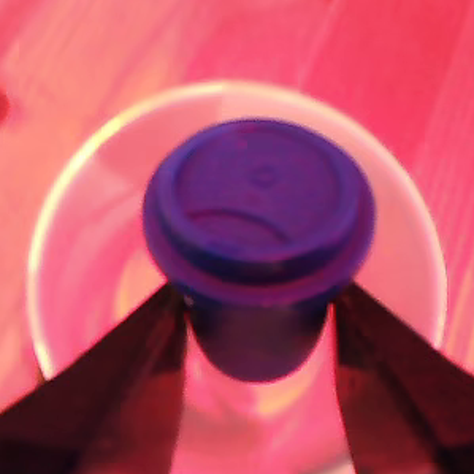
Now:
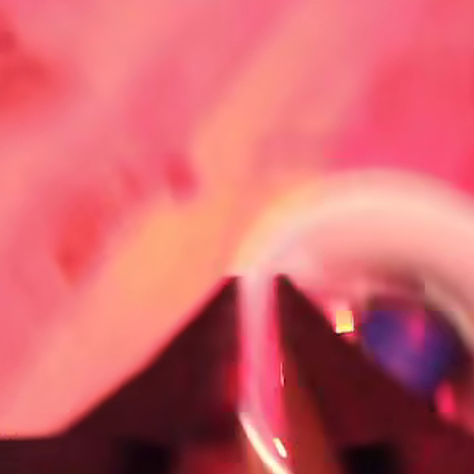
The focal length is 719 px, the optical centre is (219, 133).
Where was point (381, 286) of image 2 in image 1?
moved
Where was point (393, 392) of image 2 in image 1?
on the gripper
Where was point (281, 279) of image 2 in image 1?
on the gripper
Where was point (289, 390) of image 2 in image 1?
on the gripper
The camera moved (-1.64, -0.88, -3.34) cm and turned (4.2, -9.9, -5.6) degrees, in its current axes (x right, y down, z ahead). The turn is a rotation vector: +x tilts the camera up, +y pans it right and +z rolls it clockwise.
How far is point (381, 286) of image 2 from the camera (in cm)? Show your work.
Match in image 1: it moved, so can't triangulate
Depth ≈ 22.0 cm
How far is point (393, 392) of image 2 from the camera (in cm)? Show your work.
Match in image 1: it moves with the camera, so can't triangulate
Depth ≈ 8.8 cm
